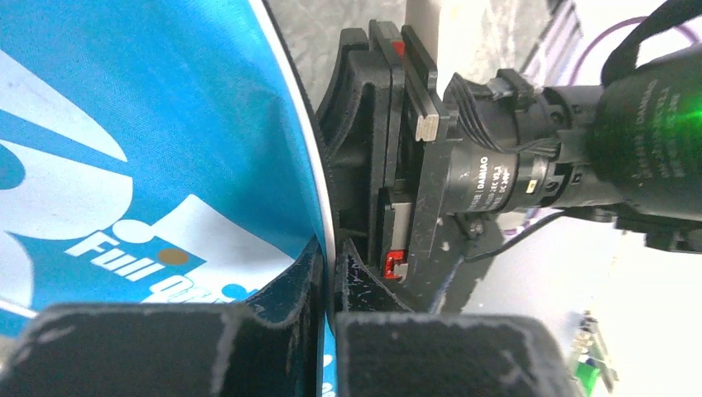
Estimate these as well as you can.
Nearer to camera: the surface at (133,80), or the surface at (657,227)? The surface at (133,80).
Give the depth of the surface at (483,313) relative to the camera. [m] ~0.447m.
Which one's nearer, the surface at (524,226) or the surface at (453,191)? The surface at (453,191).
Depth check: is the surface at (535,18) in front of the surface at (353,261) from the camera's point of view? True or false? False.
